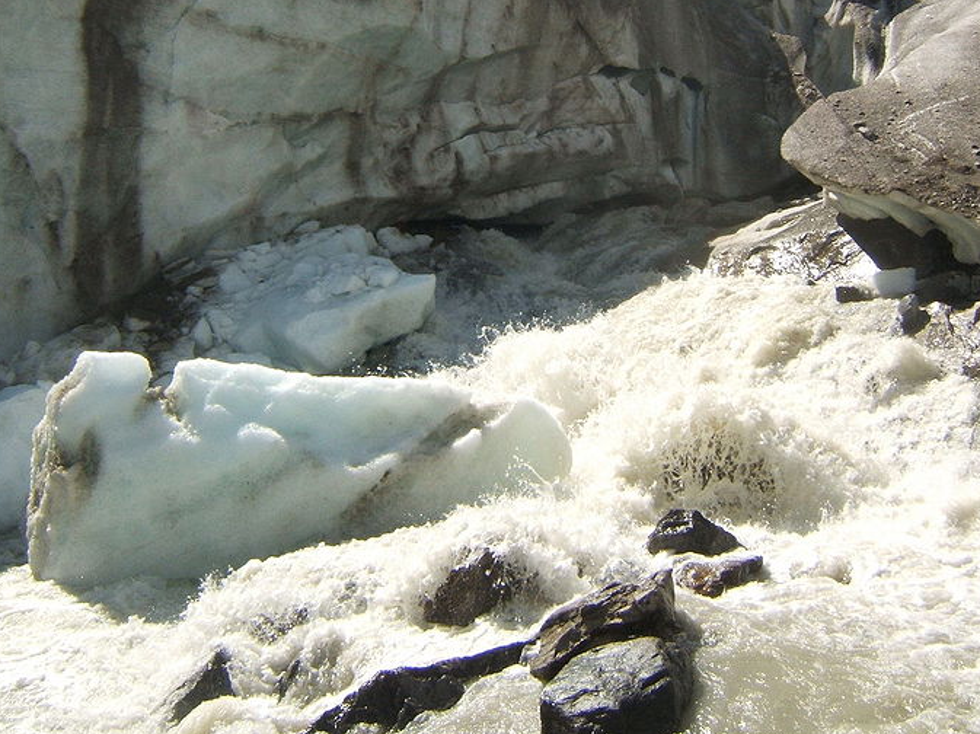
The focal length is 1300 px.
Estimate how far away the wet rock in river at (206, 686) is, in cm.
488.3
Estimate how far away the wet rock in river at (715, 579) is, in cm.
543.0
